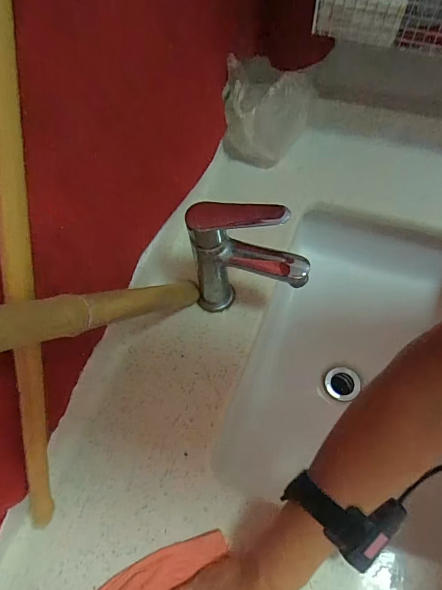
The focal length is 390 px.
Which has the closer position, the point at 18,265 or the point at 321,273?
the point at 18,265

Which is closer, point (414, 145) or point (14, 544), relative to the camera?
point (14, 544)

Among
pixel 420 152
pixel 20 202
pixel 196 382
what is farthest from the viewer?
pixel 420 152

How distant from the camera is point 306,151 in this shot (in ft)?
2.226

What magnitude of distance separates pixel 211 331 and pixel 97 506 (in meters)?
0.250

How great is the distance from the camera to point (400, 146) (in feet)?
2.273

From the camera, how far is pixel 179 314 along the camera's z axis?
54.6cm

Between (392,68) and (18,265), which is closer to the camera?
(18,265)

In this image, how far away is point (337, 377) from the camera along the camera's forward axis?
0.648m

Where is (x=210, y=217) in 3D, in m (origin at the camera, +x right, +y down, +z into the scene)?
(-0.011, -0.081, 0.429)

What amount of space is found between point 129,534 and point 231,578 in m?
0.127

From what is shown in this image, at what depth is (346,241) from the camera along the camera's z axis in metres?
0.673

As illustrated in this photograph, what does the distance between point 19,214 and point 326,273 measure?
554mm

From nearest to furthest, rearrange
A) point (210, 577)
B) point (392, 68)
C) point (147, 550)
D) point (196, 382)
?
point (210, 577) → point (147, 550) → point (196, 382) → point (392, 68)

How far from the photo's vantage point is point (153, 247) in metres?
0.547

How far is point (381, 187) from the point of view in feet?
2.366

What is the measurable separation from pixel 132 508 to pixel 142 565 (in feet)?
0.188

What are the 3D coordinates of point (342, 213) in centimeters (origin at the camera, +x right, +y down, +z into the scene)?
(20.0, -13.1, 64.6)

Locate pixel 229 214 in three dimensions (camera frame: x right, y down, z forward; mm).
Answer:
(10, -85, 431)

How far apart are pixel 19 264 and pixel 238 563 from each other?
0.323 metres

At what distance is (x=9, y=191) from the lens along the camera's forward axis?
0.279 m

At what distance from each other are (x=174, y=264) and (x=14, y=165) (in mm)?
315

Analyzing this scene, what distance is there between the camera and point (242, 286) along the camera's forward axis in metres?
0.559
